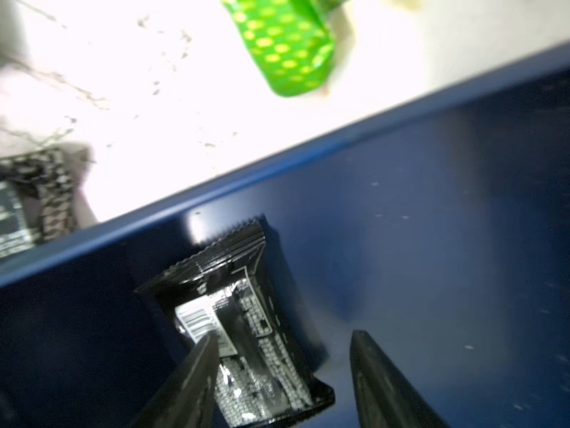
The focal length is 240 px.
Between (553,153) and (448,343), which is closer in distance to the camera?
(553,153)

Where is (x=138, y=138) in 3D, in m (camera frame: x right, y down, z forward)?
(-0.060, -0.029, 0.097)

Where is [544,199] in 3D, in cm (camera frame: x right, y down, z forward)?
(9.7, -0.5, 9.0)

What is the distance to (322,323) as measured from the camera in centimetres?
10.9

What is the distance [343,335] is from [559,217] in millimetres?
93

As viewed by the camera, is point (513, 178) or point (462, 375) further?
point (462, 375)

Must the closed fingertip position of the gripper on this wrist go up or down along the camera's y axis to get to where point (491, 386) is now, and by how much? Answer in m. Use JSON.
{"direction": "down", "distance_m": 0.023}

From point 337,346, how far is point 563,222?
0.099 meters

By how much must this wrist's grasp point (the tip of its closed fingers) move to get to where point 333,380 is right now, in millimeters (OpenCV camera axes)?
(23, 24, 19)

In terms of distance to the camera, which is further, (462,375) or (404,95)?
(462,375)

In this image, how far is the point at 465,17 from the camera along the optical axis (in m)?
0.080

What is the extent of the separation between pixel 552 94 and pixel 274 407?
0.490 feet

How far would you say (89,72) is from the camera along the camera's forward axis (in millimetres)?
93

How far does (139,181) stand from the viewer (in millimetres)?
101

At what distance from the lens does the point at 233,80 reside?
90 millimetres

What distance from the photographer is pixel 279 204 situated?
9.7cm

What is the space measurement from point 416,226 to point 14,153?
173 mm

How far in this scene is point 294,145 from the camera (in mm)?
93

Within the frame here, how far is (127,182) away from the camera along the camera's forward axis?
0.334 ft

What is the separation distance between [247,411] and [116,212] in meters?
0.097

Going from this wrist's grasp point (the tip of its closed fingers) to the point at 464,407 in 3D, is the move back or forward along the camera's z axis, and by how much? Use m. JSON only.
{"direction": "forward", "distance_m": 0.018}

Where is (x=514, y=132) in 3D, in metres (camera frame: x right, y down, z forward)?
(0.082, -0.027, 0.086)

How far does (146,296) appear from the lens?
10.2cm

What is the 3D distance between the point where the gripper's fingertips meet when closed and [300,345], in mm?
18
